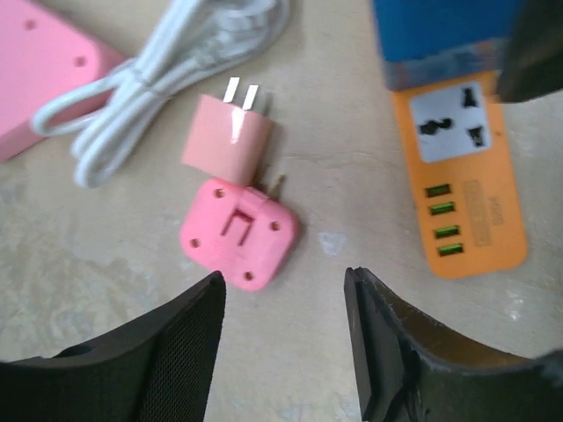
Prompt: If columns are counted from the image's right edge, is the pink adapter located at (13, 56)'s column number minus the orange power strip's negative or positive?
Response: Positive.

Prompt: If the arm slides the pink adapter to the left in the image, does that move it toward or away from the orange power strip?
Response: Away from.

